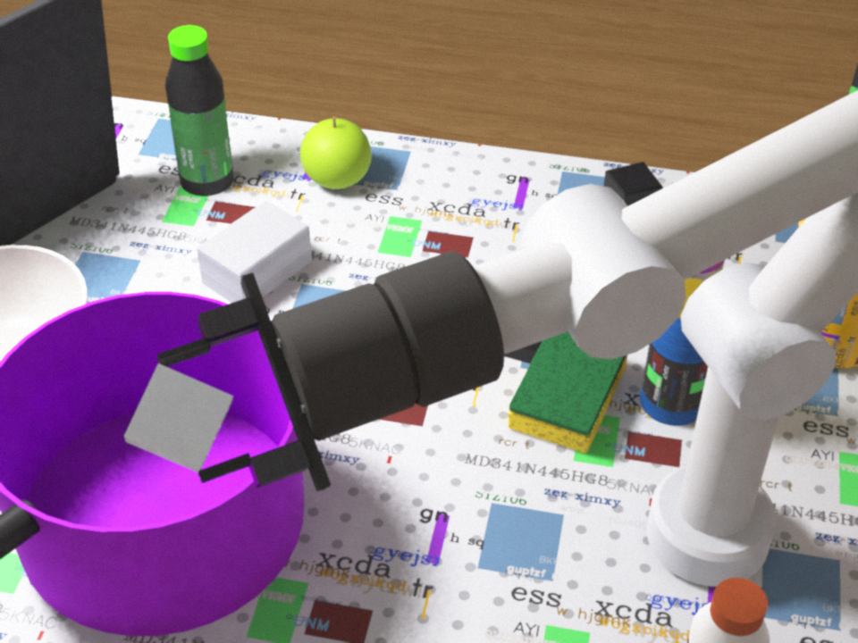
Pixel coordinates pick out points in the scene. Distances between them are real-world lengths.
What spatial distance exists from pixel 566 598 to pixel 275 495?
20.3 centimetres

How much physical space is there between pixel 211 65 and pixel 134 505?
37.3 cm

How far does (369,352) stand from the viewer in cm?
65.3

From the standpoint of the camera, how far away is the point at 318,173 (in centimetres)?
116.4

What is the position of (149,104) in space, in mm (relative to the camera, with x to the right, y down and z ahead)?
(-257, -200, 1278)

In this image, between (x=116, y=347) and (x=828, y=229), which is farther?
(x=116, y=347)

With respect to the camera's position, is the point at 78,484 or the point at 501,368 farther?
the point at 78,484

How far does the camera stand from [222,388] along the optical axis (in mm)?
989

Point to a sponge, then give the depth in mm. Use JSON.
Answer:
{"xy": [565, 394], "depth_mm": 994}

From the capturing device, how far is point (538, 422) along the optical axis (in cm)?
98.5

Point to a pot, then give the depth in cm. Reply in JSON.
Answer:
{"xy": [120, 483], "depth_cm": 96.1}

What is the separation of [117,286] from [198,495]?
0.756 ft

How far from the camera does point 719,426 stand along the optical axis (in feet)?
2.710

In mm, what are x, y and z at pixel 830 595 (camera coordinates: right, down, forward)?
(262, 179, 905)

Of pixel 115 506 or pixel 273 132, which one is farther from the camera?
pixel 273 132

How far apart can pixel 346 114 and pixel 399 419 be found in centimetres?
139.3

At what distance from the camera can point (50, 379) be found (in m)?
0.940

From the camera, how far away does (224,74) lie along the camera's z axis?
2.412 meters

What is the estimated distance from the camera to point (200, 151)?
1.151m
